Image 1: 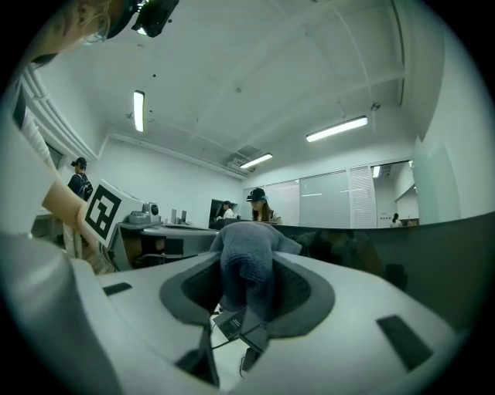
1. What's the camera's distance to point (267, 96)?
190 centimetres
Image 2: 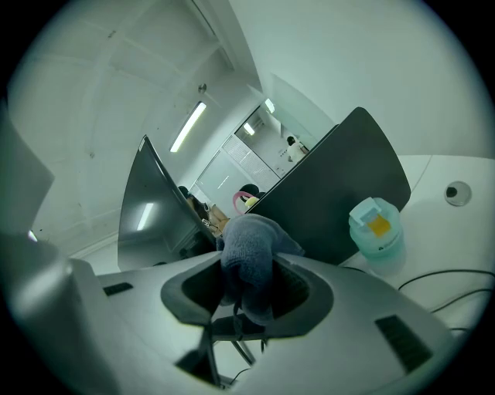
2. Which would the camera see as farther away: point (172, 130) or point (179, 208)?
point (172, 130)
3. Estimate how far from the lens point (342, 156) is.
16 centimetres
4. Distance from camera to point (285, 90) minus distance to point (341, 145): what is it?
129 centimetres
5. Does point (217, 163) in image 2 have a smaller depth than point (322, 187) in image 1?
no
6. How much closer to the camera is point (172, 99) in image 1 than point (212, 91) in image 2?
49 centimetres
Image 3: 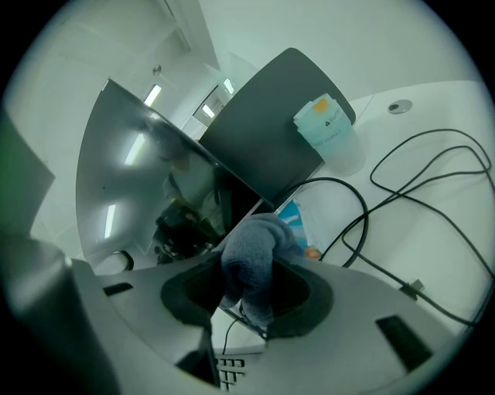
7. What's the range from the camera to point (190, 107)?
202 centimetres
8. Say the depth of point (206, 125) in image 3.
219 centimetres
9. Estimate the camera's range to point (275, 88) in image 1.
170 centimetres
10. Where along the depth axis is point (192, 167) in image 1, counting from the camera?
363 centimetres
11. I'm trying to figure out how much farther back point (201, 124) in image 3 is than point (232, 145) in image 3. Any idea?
194 centimetres
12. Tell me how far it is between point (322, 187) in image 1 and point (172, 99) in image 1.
385 centimetres
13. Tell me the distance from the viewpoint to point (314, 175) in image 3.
25 centimetres
